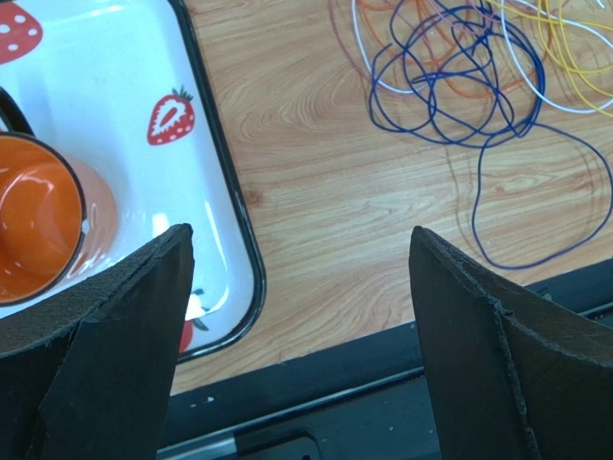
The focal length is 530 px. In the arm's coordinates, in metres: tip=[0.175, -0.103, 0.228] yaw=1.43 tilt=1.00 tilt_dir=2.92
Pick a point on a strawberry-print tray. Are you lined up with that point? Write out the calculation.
Strawberry-print tray: pixel (82, 42)
Where the gripper would land if lowered vertically: (266, 237)
Gap right in the image ≈ -0.130 m
Gap up in the image ≈ 0.132 m
Image right, in the arm's axes = (cos(yaw), sin(yaw)) = (cos(1.43), sin(1.43)) = (0.140, 0.990)
Image up, in the arm's axes = (-sin(yaw), cos(yaw)) = (-0.990, 0.140)
Move = gap right · image right + gap up · image up = -0.130 · (0.140, 0.990) + 0.132 · (-0.990, 0.140) = (-0.149, -0.110) m
Goal = tip + move = (0.175, -0.103) + (-0.149, -0.110) = (0.026, -0.213) m
Distance to move = √((-0.149)² + (-0.110)²) = 0.185 m
Lined up (within 0.02 m)? 0.185 ≥ 0.02, so no
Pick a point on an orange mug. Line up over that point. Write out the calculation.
Orange mug: pixel (10, 220)
Where the gripper would land if lowered vertically: (266, 237)
Gap right in the image ≈ -0.167 m
Gap up in the image ≈ 0.010 m
Image right, in the arm's axes = (cos(yaw), sin(yaw)) = (cos(1.43), sin(1.43)) = (0.140, 0.990)
Image up, in the arm's axes = (-sin(yaw), cos(yaw)) = (-0.990, 0.140)
Move = gap right · image right + gap up · image up = -0.167 · (0.140, 0.990) + 0.010 · (-0.990, 0.140) = (-0.033, -0.164) m
Goal = tip + move = (0.175, -0.103) + (-0.033, -0.164) = (0.142, -0.267) m
Distance to move = √((-0.033)² + (-0.164)²) = 0.167 m
Already lined up (within 0.02 m)? 0.167 ≥ 0.02, so no
